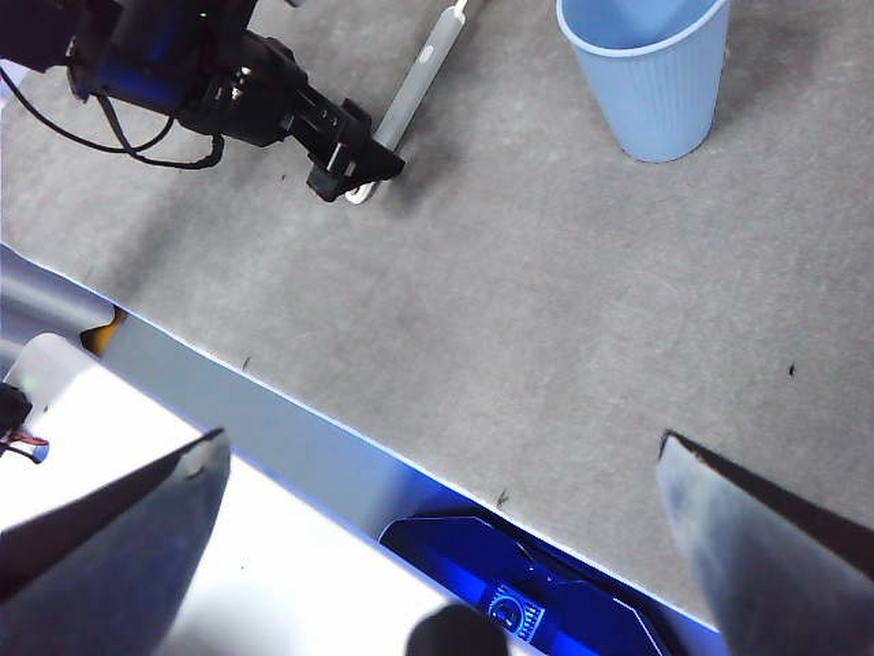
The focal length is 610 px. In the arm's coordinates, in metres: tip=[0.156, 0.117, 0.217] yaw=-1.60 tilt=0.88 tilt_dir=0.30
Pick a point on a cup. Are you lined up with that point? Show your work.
Cup: at (649, 75)
Spot straight below the gripper: (595, 549)
Gap right in the picture ≈ 0.059 m
Gap up in the picture ≈ 0.200 m
Picture right, in the arm's axes = (cos(yaw), sin(yaw)) = (cos(-1.60), sin(-1.60)) = (-0.029, -1.000)
Picture up, in the arm's axes = (-sin(yaw), cos(yaw)) = (1.000, -0.029)
Move = gap right * picture right + gap up * picture up = 0.059 * (-0.029, -1.000) + 0.200 * (1.000, -0.029) = (0.198, -0.065) m
Goal = tip + move = (0.156, 0.117) + (0.198, -0.065) = (0.354, 0.052) m
Length of the move = sqrt(0.198^2 + (-0.065)^2) = 0.208 m
Lined up (within 0.02 m)? 0.208 >= 0.02, so no
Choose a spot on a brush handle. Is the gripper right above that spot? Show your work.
Brush handle: at (411, 82)
Spot straight below the gripper: (595, 549)
Gap right in the picture ≈ -0.098 m
Gap up in the picture ≈ 0.324 m
Picture right, in the arm's axes = (cos(yaw), sin(yaw)) = (cos(-1.60), sin(-1.60)) = (-0.029, -1.000)
Picture up, in the arm's axes = (-sin(yaw), cos(yaw)) = (1.000, -0.029)
Move = gap right * picture right + gap up * picture up = -0.098 * (-0.029, -1.000) + 0.324 * (1.000, -0.029) = (0.327, 0.089) m
Goal = tip + move = (0.156, 0.117) + (0.327, 0.089) = (0.483, 0.206) m
Length of the move = sqrt(0.327^2 + 0.089^2) = 0.339 m
Lined up (within 0.02 m)? 0.339 >= 0.02, so no
